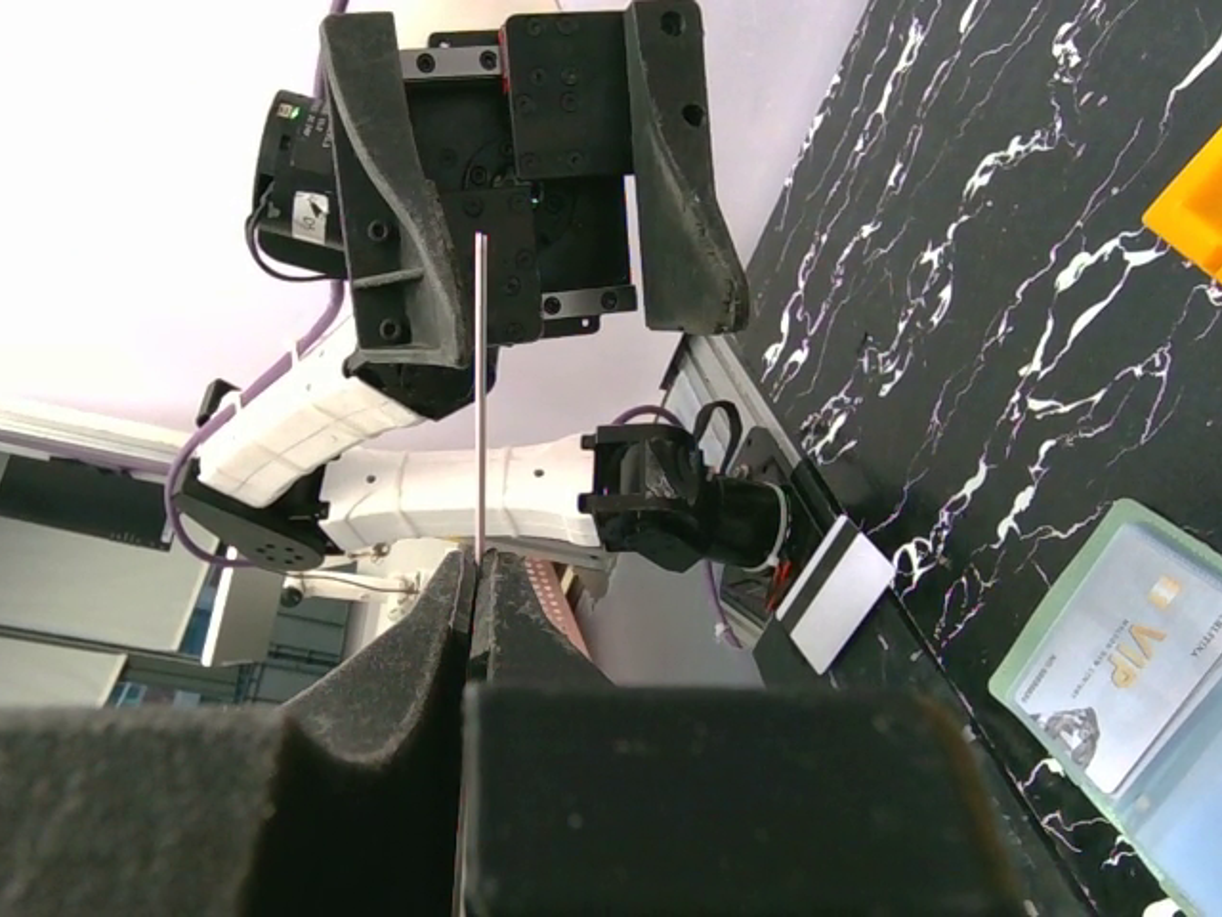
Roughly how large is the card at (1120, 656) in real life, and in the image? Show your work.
True span ~ 8.7 cm
Edge pixels: (1055, 741), (1193, 562)
Span in the image = sqrt((1193 - 1055)**2 + (741 - 562)**2) = 226 px
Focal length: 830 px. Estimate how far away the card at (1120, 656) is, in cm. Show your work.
Depth = focal length * true span / span in the image = 830 * 8.7 / 226 = 32.0 cm
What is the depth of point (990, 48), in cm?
48.4
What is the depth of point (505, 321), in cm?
26.5
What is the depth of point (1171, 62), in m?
0.362
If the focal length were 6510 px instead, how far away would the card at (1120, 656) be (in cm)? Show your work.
Depth = focal length * true span / span in the image = 6510 * 8.7 / 226 = 250.6 cm
